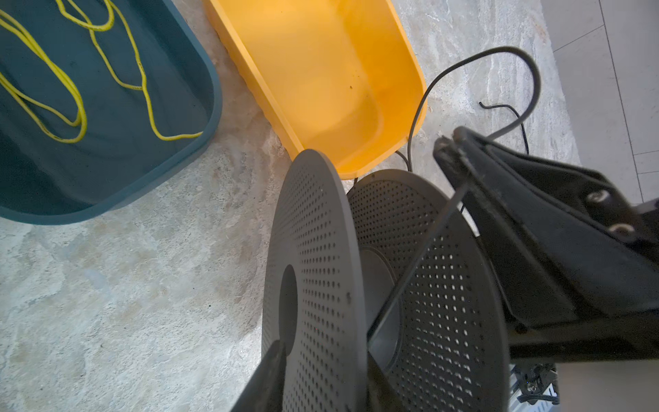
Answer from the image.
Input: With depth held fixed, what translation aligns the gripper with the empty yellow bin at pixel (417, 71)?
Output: 10.8 centimeters to the right; 11.0 centimeters up
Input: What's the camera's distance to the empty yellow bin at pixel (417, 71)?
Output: 24.2 centimeters
